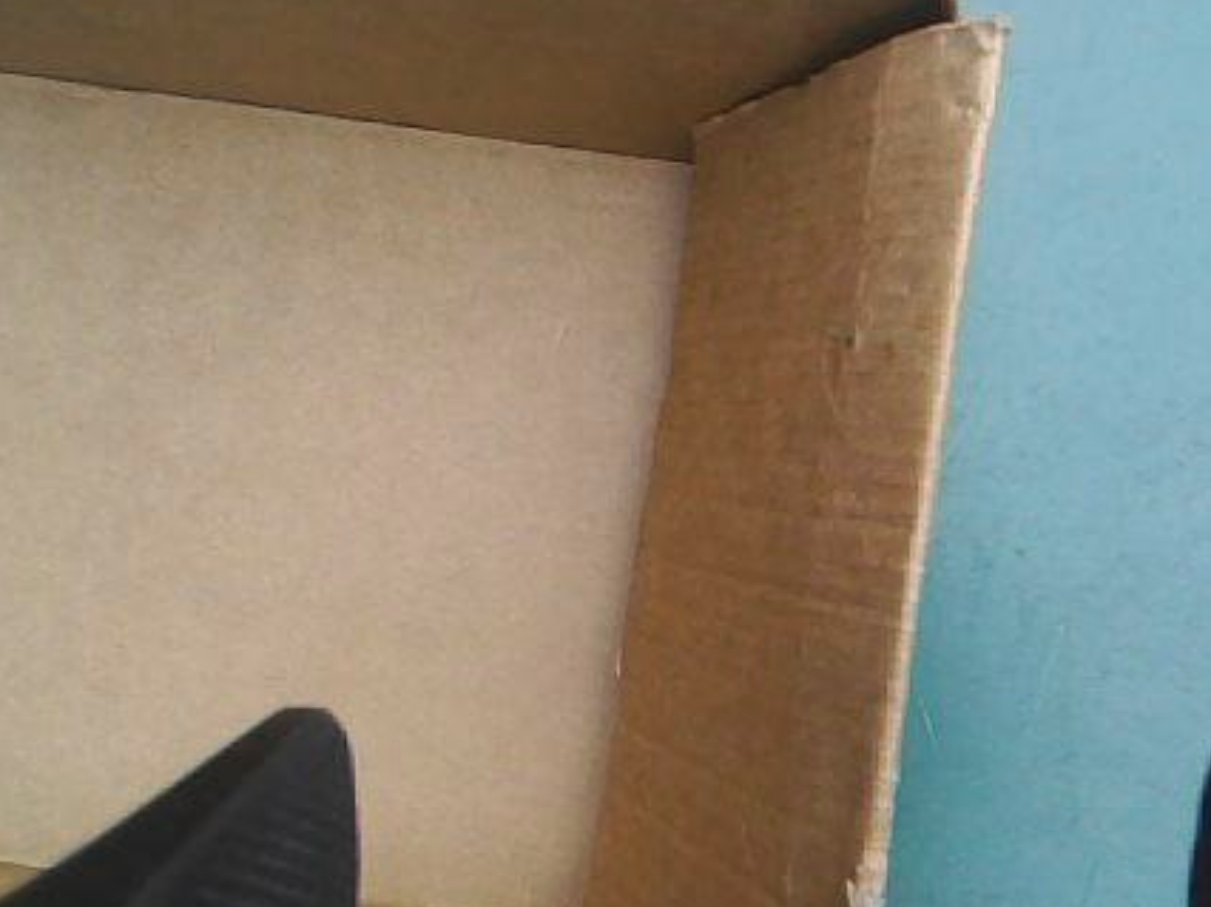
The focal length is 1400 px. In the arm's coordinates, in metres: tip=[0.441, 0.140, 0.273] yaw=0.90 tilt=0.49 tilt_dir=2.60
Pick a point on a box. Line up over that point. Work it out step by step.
Box: pixel (413, 328)
Spot straight below the gripper: (815, 697)
Error right in the picture ≈ -0.091 m
Error up in the picture ≈ 0.079 m
Picture right, in the arm's axes = (cos(yaw), sin(yaw)) = (cos(0.90), sin(0.90)) = (0.622, 0.783)
Picture up, in the arm's axes = (-sin(yaw), cos(yaw)) = (-0.783, 0.622)
Move = error right · picture right + error up · picture up = -0.091 · (0.622, 0.783) + 0.079 · (-0.783, 0.622) = (-0.118, -0.022) m
Goal = tip + move = (0.441, 0.140) + (-0.118, -0.022) = (0.323, 0.118) m
Distance to move = √((-0.118)² + (-0.022)²) = 0.120 m
Already lined up (within 0.02 m)? 0.120 ≥ 0.02, so no
